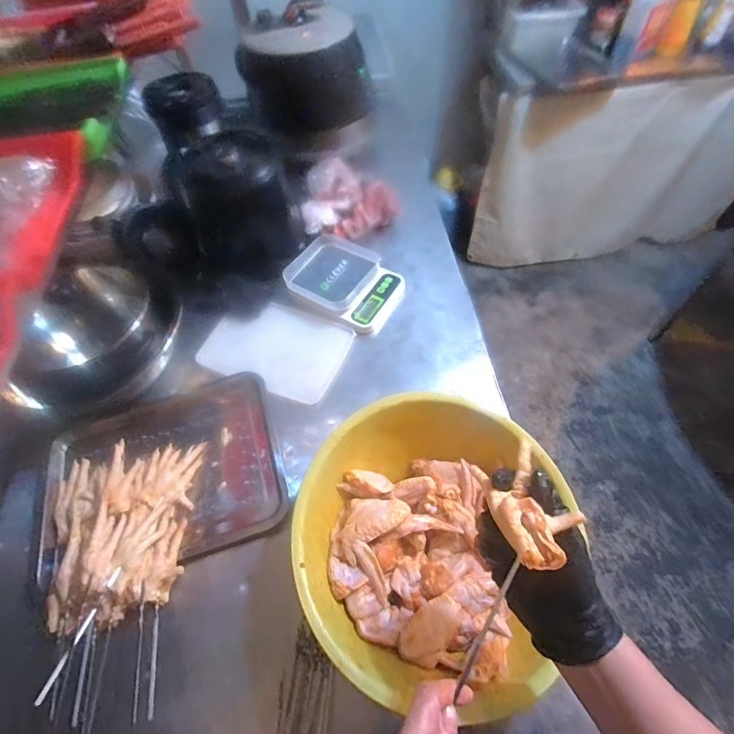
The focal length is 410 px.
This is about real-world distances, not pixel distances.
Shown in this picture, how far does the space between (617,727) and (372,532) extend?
26.0 cm

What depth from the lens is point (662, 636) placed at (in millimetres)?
1104

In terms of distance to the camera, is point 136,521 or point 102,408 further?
point 102,408

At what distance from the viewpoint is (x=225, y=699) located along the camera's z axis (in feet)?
1.566

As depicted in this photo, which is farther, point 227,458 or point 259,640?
point 227,458

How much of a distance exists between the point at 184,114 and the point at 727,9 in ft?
5.386

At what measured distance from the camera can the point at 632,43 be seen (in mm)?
1279

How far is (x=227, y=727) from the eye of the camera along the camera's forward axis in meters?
0.465

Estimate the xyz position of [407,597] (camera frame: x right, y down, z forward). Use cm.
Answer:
(4.6, 26.3, 46.3)

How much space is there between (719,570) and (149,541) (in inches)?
60.38

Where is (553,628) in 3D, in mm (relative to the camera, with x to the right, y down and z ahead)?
(143, 202, 312)

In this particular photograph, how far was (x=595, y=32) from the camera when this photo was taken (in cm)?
129.5

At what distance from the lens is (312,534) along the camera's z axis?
1.557ft

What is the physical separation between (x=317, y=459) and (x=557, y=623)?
286 mm

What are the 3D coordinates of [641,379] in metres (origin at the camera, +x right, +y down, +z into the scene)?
(1.052, 0.049, 1.557)

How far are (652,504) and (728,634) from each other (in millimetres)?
355

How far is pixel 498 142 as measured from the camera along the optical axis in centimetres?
141.7

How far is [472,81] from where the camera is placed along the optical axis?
1540 millimetres

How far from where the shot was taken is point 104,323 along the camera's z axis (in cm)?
74.4

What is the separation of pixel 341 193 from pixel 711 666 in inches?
59.29

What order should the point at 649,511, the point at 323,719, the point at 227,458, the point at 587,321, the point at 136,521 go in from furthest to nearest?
the point at 587,321 → the point at 649,511 → the point at 227,458 → the point at 136,521 → the point at 323,719

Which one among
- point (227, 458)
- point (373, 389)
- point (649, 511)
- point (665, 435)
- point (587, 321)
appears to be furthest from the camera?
point (587, 321)

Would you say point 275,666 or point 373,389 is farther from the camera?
point 373,389
